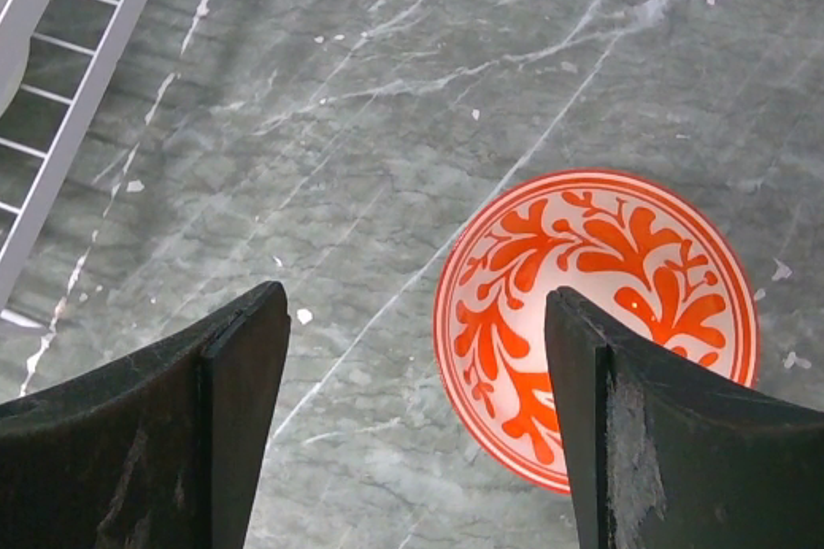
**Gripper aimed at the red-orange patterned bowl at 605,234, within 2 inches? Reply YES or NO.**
NO.

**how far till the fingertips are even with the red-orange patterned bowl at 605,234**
Approx. 77 millimeters.

